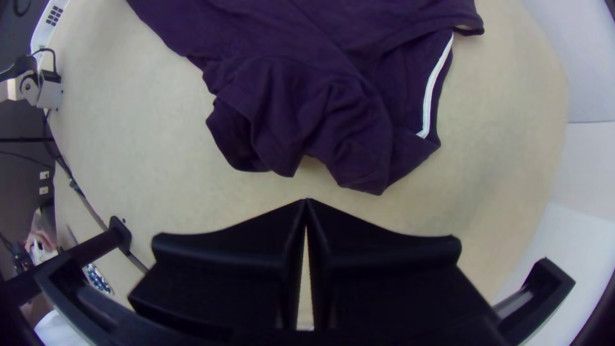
Q: Compute the depth of the t-shirt at (320, 122) in camera coordinates. Give it in millimetres.
A: 157 millimetres.
Q: How far does the point at (344, 39) sit from the t-shirt at (320, 122), in millimetres?
A: 100 millimetres.
Q: Is the point at (302, 37) nearer to the point the photo was taken from than the point at (286, 131)?
A: No.
Q: How much distance lies between the point at (300, 314) and the point at (302, 37), point to point, in millimetres?
A: 315 millimetres.
Q: Determine whether the point at (300, 314) is located at a distance greater than 90 millimetres from the camera.
A: Yes.
Q: How much distance separates the camera from the point at (218, 163), in millimetres?
A: 211 millimetres.
Q: What's the distance to the point at (362, 206) from the camera position, in millimetres?
A: 212 millimetres.
